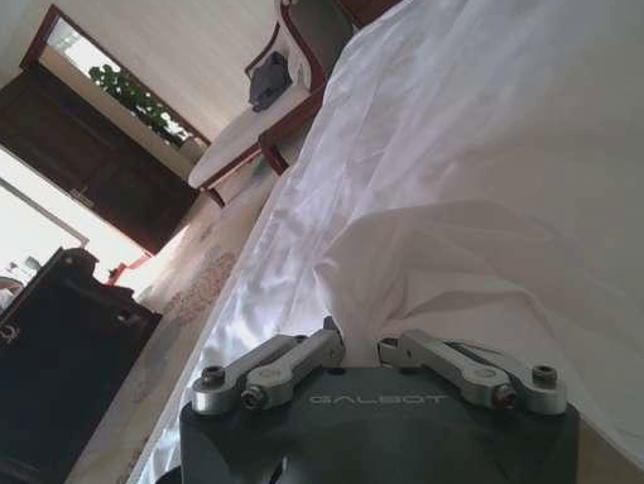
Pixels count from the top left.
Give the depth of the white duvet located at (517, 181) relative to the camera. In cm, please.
34.9 cm.
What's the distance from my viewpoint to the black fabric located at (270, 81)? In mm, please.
3438 mm.
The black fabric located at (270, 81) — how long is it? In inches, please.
14.9 in.
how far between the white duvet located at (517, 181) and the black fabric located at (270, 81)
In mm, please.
3263 mm.
